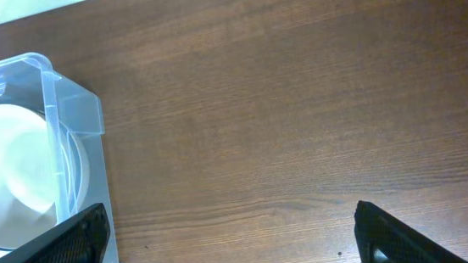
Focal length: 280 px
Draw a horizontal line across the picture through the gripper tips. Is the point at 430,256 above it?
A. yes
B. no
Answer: B
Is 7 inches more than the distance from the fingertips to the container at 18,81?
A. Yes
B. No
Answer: B
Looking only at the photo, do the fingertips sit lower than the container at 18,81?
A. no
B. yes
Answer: B
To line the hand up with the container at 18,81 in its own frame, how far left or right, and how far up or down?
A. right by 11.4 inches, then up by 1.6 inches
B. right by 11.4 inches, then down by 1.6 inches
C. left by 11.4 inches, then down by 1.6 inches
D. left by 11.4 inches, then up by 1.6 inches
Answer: C
